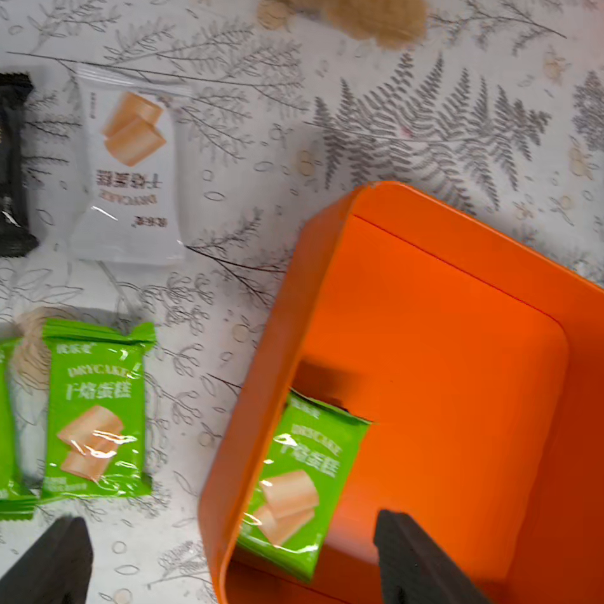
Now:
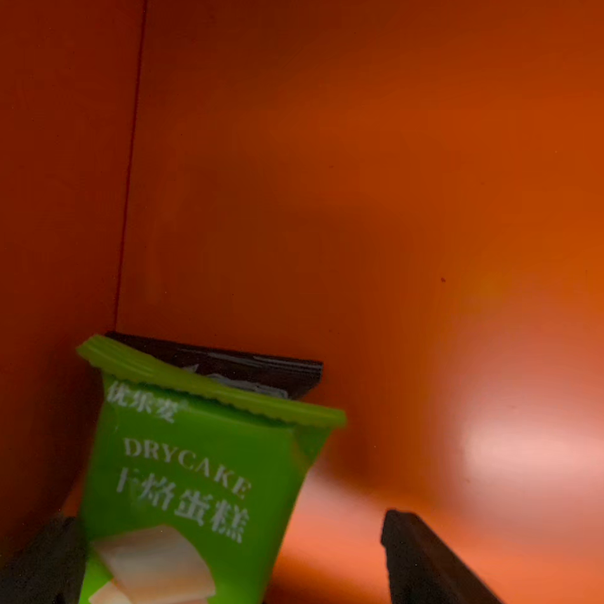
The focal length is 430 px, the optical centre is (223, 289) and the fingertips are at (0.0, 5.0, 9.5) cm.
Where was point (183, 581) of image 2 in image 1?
[303, 499]
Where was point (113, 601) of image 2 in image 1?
[263, 515]
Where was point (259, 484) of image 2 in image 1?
[344, 450]
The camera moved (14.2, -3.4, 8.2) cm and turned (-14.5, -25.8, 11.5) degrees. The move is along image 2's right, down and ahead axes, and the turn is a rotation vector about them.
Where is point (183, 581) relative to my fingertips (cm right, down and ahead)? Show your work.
Match in image 1: (303, 499)
Lens distortion: small
Without the rotation = (303, 499) rotated by (14.5, 25.8, -11.5) degrees = (558, 364)
Disparity in x = 558 − 183 = 375 px
Pixels from centre = 558 − 223 = 335 px
Depth = (focal length × move right − pixels from centre × move ahead) ÷ disparity = (430 × 14.2 − 335 × 8.2) ÷ 375 = (6106 − 2747) ÷ 375 = 3359 ÷ 375 = 9.0 cm
Right of the camera ≈ -0.9 cm
Down from the camera ≈ 5.7 cm
From the fingertips = (right, down, depth) − fingertips = (-0.9, 5.7, 9.0) − (0.0, 5.0, 9.5) = (-0.9, 0.7, -0.5) cm
Would the fingertips close on that exact spot? yes
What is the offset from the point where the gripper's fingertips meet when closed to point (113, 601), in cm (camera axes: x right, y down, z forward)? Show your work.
Match in image 1: (263, 515)
Lens distortion: small
Without the rotation = (263, 515) rotated by (14.5, 25.8, -11.5) degrees = (507, 382)
Disparity in x = 507 − 113 = 394 px
Pixels from centre = 507 − 223 = 284 px
Depth = (focal length × move right − pixels from centre × move ahead) ÷ disparity = (430 × 14.2 − 284 × 8.2) ÷ 394 = (6106 − 2328.8) ÷ 394 = 3777.2 ÷ 394 = 9.6 cm
Right of the camera ≈ -2.5 cm
Down from the camera ≈ 6.5 cm
From the fingertips = (right, down, depth) − fingertips = (-2.5, 6.5, 9.6) − (0.0, 5.0, 9.5) = (-2.5, 1.5, 0.1) cm
Would the fingertips close on that exact spot? maybe
